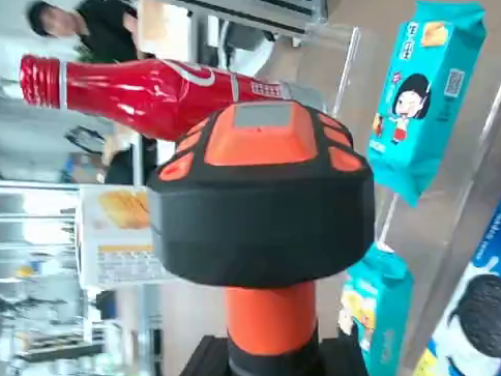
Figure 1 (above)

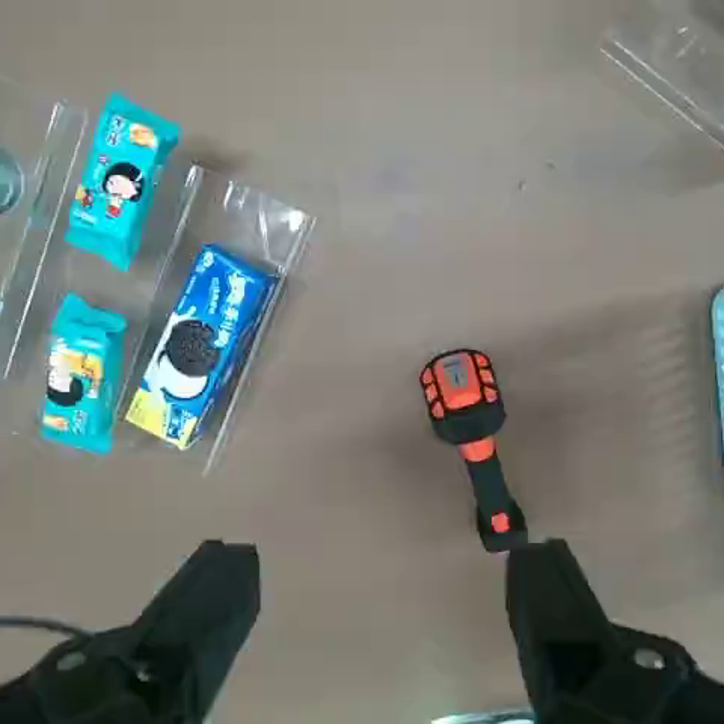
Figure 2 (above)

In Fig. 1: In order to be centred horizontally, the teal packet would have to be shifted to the left.
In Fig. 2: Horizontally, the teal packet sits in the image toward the left.
